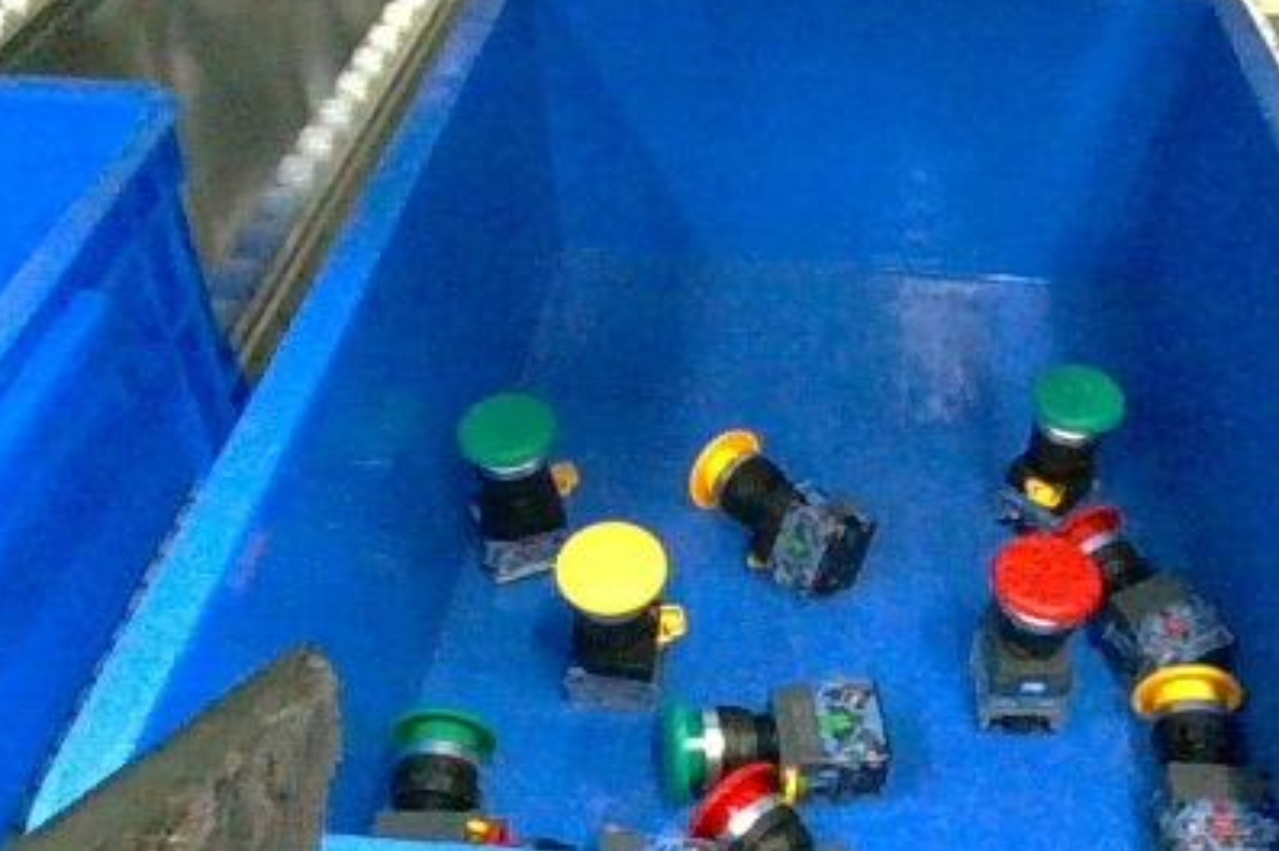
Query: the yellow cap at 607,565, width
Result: 0.038 meters
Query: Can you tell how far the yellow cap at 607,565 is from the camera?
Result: 0.450 meters
